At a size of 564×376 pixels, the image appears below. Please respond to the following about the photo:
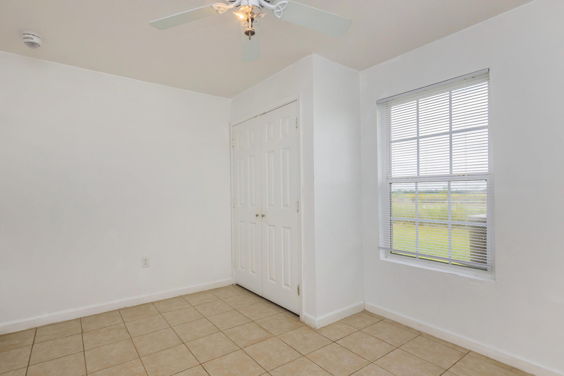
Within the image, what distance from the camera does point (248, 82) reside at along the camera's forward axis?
3.23m

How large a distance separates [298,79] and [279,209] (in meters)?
1.30

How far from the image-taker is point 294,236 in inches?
109

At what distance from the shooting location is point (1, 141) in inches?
98.0

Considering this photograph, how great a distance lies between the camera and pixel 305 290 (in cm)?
265

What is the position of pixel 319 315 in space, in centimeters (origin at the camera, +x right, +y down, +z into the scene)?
(34, 114, 254)

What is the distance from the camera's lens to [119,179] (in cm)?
301

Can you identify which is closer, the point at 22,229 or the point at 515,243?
the point at 515,243

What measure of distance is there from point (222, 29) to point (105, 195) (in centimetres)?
203

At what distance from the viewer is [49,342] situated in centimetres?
231

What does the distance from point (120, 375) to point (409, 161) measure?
9.13ft

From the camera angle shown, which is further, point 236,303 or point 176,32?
point 236,303

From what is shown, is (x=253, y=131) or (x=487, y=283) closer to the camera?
(x=487, y=283)

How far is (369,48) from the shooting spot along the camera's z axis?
2.47m

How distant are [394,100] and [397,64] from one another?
32cm

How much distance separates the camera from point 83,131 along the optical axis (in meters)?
2.84

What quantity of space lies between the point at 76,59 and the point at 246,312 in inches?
115

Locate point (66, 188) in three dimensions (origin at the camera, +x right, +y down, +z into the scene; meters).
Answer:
(-2.08, 0.00, 2.74)

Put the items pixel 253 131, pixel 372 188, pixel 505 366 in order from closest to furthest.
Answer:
1. pixel 505 366
2. pixel 372 188
3. pixel 253 131

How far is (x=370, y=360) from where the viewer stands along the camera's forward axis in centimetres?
203

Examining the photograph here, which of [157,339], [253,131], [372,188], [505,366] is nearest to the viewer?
[505,366]

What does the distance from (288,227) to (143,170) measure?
1743 millimetres

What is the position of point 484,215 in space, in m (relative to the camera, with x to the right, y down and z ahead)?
(1.52, 0.21, 2.12)
